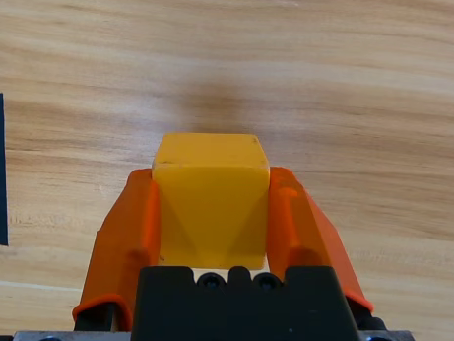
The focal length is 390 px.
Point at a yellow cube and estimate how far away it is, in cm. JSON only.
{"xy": [211, 177], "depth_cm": 13.1}
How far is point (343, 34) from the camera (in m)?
0.22
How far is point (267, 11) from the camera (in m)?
0.21
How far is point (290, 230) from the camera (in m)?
0.11
